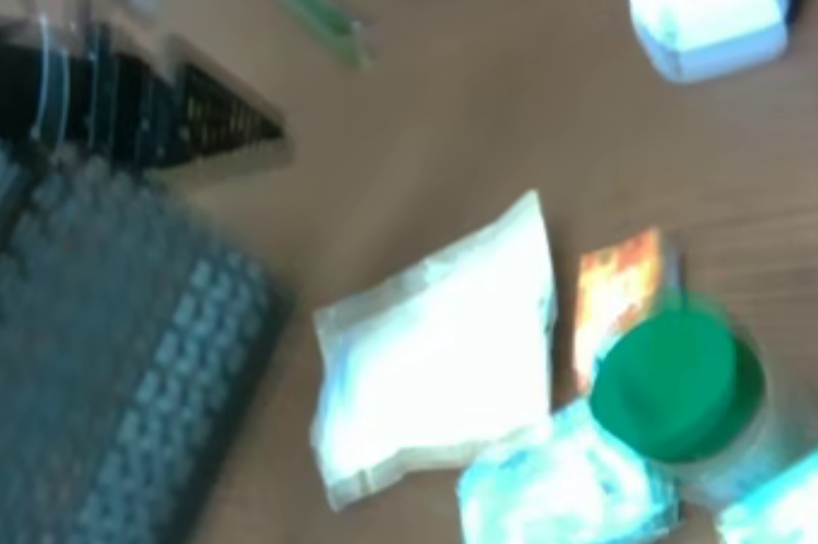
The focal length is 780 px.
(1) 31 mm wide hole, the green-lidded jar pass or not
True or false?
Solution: false
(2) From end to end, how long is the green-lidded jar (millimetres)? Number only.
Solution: 82
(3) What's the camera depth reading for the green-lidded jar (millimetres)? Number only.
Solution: 284
